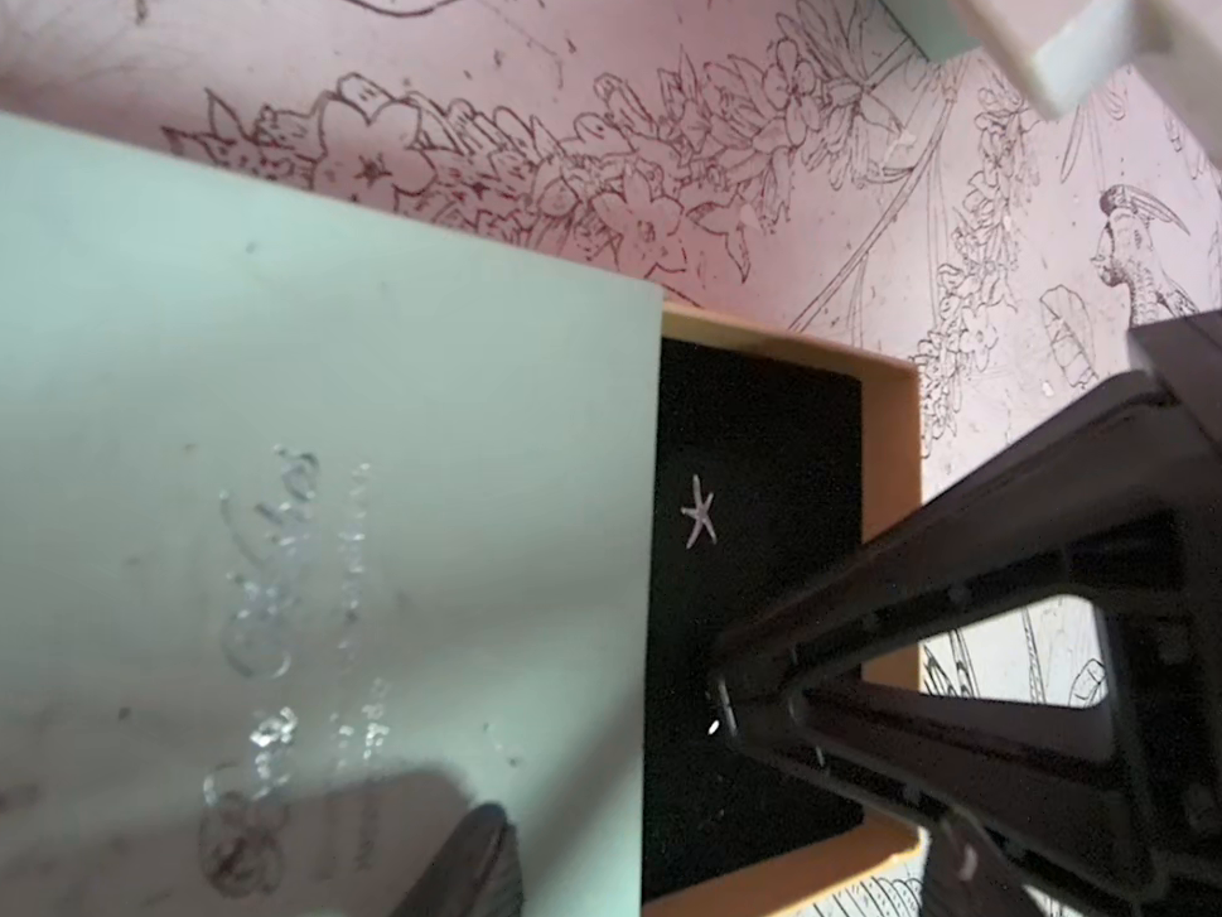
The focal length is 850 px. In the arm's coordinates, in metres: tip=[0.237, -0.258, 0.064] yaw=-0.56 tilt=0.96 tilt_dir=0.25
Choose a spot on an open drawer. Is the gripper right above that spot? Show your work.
Open drawer: at (888, 476)
Going straight down, the gripper lands at: (612, 816)
Gap right in the picture ≈ 0.074 m
Gap up in the picture ≈ 0.044 m
Picture right, in the arm's axes = (cos(yaw), sin(yaw)) = (cos(-0.56), sin(-0.56)) = (0.847, -0.531)
Picture up, in the arm's axes = (-sin(yaw), cos(yaw)) = (0.531, 0.847)
Move = gap right · picture right + gap up · picture up = 0.074 · (0.847, -0.531) + 0.044 · (0.531, 0.847) = (0.086, -0.002) m
Target = tip + move = (0.237, -0.258) + (0.086, -0.002) = (0.323, -0.260) m
Distance to move = √(0.086² + (-0.002)²) = 0.086 m
Lined up (within 0.02 m)? 0.086 ≥ 0.02, so no
